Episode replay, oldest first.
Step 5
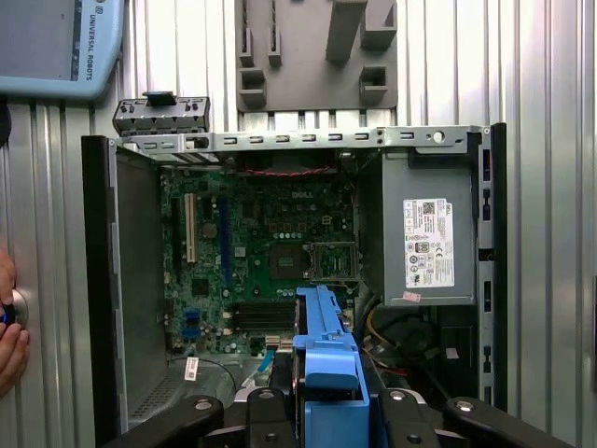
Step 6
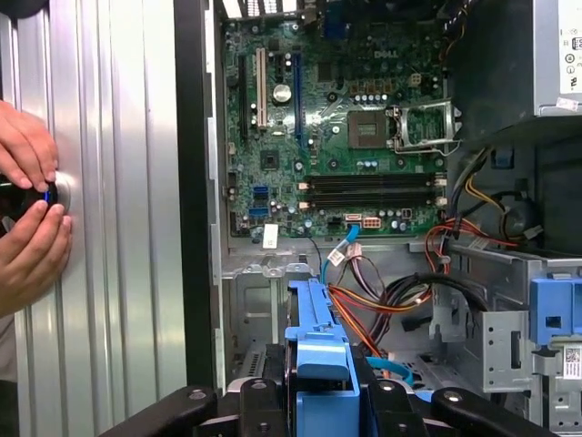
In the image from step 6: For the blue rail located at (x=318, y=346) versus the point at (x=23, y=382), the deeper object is the point at (x=23, y=382).
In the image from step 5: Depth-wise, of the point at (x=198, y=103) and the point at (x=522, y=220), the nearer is the point at (x=198, y=103).
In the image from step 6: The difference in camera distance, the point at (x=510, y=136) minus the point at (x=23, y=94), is -4 inches.
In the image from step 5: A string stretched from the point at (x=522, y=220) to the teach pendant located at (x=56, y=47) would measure 25 inches.
